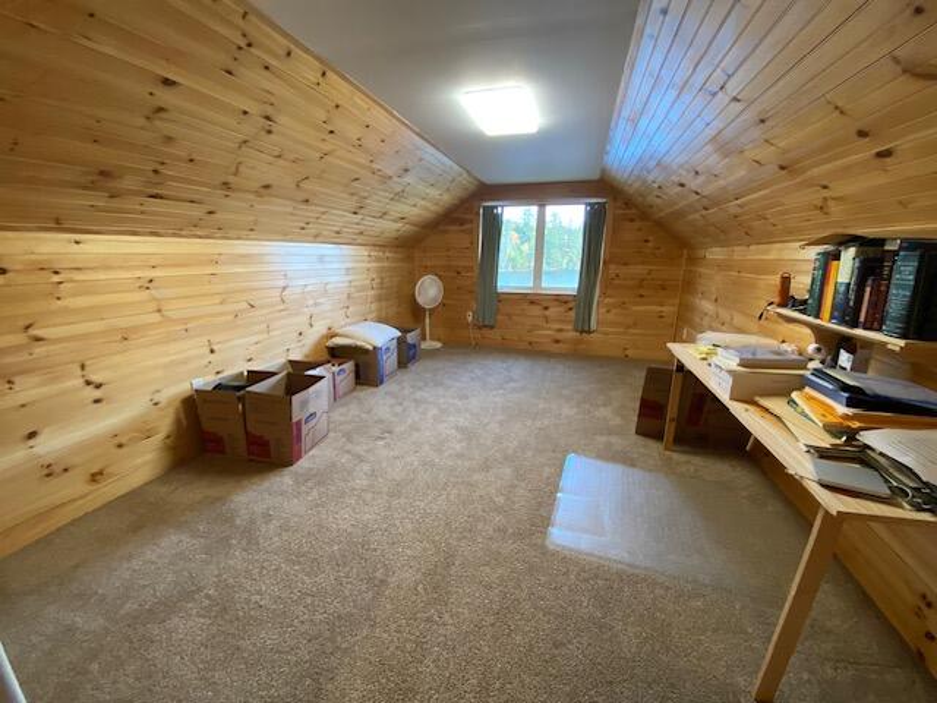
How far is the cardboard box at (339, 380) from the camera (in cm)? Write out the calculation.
Edge pixels: (335, 359), (335, 401)
Physical size: about 37.1 cm
Apparent size = 401 - 359 = 42 px
Focal length: about 400 px
Depth = focal length * physical size / apparent size = 400 * 37.1 / 42 = 353.3 cm
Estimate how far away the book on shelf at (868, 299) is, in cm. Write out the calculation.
Edge pixels: (873, 274), (865, 329)
Physical size: about 20.6 cm
Apparent size = sqrt((873 - 865)^2 + (329 - 274)^2) = 56 px
Depth = focal length * physical size / apparent size = 400 * 20.6 / 56 = 147.1 cm
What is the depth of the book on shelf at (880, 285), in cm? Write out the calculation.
Edge pixels: (888, 239), (869, 329)
Physical size: about 33.1 cm
Apparent size = sqrt((888 - 869)^2 + (329 - 239)^2) = 92 px
Depth = focal length * physical size / apparent size = 400 * 33.1 / 92 = 143.9 cm
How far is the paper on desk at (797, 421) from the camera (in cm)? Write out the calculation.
Edge pixels: (754, 399), (841, 443)
Physical size: about 33.8 cm
Apparent size = sqrt((841 - 754)^2 + (443 - 399)^2) = 97 px
Depth = focal length * physical size / apparent size = 400 * 33.8 / 97 = 139.4 cm
